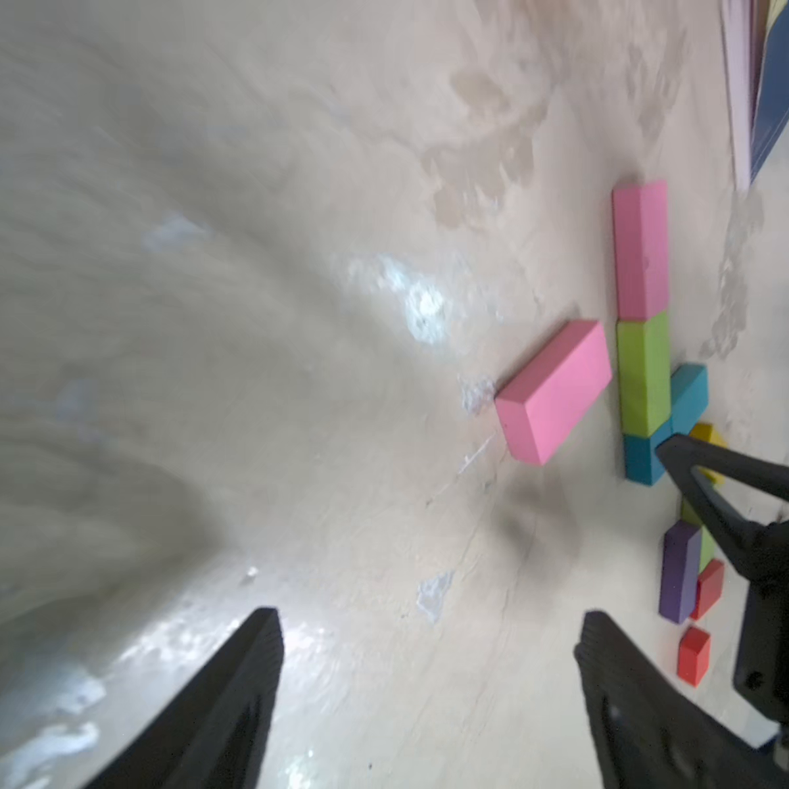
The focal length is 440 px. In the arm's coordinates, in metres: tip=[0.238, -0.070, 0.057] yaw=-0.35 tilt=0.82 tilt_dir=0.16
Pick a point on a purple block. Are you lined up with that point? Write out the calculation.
Purple block: pixel (678, 573)
Spot straight below the gripper: (335, 559)
Error right in the picture ≈ 0.250 m
Error up in the picture ≈ -0.091 m
Picture right, in the arm's axes = (cos(yaw), sin(yaw)) = (cos(-0.35), sin(-0.35)) = (0.939, -0.343)
Picture up, in the arm's axes = (-sin(yaw), cos(yaw)) = (0.343, 0.939)
Move = error right · picture right + error up · picture up = 0.250 · (0.939, -0.343) + (-0.091) · (0.343, 0.939) = (0.204, -0.171) m
Goal = tip + move = (0.238, -0.070) + (0.204, -0.171) = (0.442, -0.241) m
Distance to move = √(0.204² + (-0.171)²) = 0.266 m
Lined up (within 0.02 m)? 0.266 ≥ 0.02, so no
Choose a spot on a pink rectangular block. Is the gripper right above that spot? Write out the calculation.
Pink rectangular block: pixel (557, 393)
Spot straight below the gripper: (335, 559)
Error right in the picture ≈ 0.086 m
Error up in the picture ≈ 0.039 m
Picture right, in the arm's axes = (cos(yaw), sin(yaw)) = (cos(-0.35), sin(-0.35)) = (0.939, -0.343)
Picture up, in the arm's axes = (-sin(yaw), cos(yaw)) = (0.343, 0.939)
Move = error right · picture right + error up · picture up = 0.086 · (0.939, -0.343) + 0.039 · (0.343, 0.939) = (0.094, 0.007) m
Goal = tip + move = (0.238, -0.070) + (0.094, 0.007) = (0.332, -0.063) m
Distance to move = √(0.094² + 0.007²) = 0.094 m
Lined up (within 0.02 m)? 0.094 ≥ 0.02, so no
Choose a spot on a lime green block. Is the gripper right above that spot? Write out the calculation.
Lime green block: pixel (644, 375)
Spot straight below the gripper: (335, 559)
Error right in the picture ≈ 0.166 m
Error up in the picture ≈ 0.040 m
Picture right, in the arm's axes = (cos(yaw), sin(yaw)) = (cos(-0.35), sin(-0.35)) = (0.939, -0.343)
Picture up, in the arm's axes = (-sin(yaw), cos(yaw)) = (0.343, 0.939)
Move = error right · picture right + error up · picture up = 0.166 · (0.939, -0.343) + 0.040 · (0.343, 0.939) = (0.170, -0.019) m
Goal = tip + move = (0.238, -0.070) + (0.170, -0.019) = (0.408, -0.089) m
Distance to move = √(0.170² + (-0.019)²) = 0.171 m
Lined up (within 0.02 m)? 0.171 ≥ 0.02, so no
